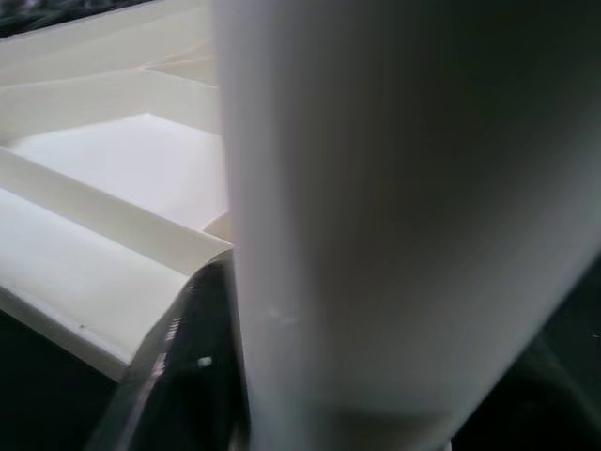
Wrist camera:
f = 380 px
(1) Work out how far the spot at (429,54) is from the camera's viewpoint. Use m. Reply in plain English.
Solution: Roughly 0.086 m.
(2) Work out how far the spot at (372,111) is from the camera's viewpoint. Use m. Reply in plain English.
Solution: Roughly 0.085 m.
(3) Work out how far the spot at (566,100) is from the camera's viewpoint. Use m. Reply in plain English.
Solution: Roughly 0.093 m.
